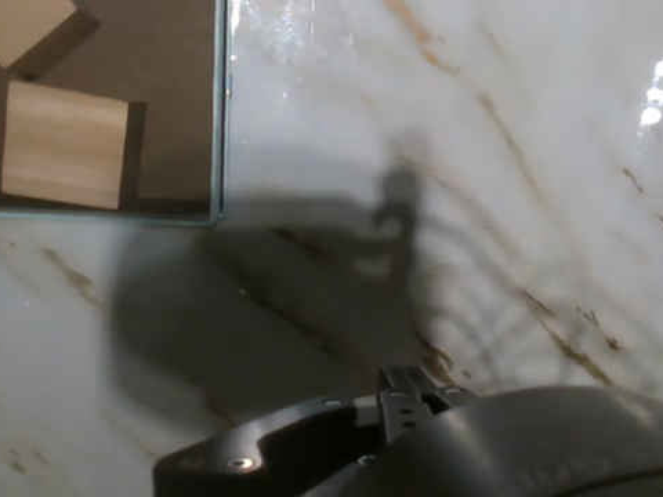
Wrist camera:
[INFO] estimated 3D distance, the surface at <341, 164> to the surface at <271, 370>: 151 millimeters
[INFO] lens-to-surface at <271, 370> distance: 435 millimeters
[INFO] camera-to-surface at <25, 373> distance: 414 millimeters
[INFO] range to the surface at <159, 349>: 422 millimeters
[INFO] camera range to the surface at <435, 332>: 444 millimeters
[INFO] the surface at <202, 66> camera distance: 378 millimeters
[INFO] the surface at <341, 164> z-depth: 408 millimeters
